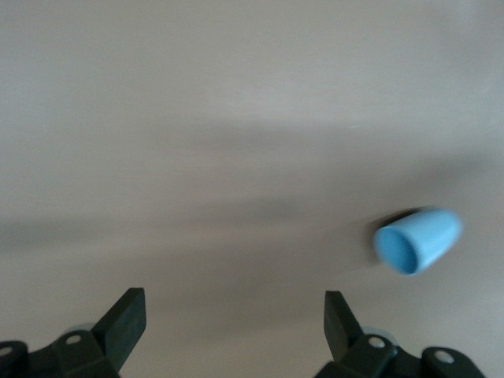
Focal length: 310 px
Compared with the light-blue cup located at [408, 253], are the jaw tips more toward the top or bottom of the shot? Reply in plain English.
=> The jaw tips are nearer the bottom of the shot than the light-blue cup located at [408, 253].
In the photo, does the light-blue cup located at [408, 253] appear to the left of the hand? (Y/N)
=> N
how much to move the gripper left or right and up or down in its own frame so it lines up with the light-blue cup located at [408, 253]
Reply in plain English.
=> To center the light-blue cup located at [408, 253] on the tool axis, the gripper moves 24.1 centimeters right and 5.6 centimeters down.
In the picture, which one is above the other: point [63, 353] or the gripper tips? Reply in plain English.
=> The gripper tips appear above point [63, 353] in the picture.
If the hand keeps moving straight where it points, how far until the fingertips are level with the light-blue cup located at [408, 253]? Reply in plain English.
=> The forward distance from the fingertips along the tool axis to the light-blue cup located at [408, 253] is 28.8 centimeters.
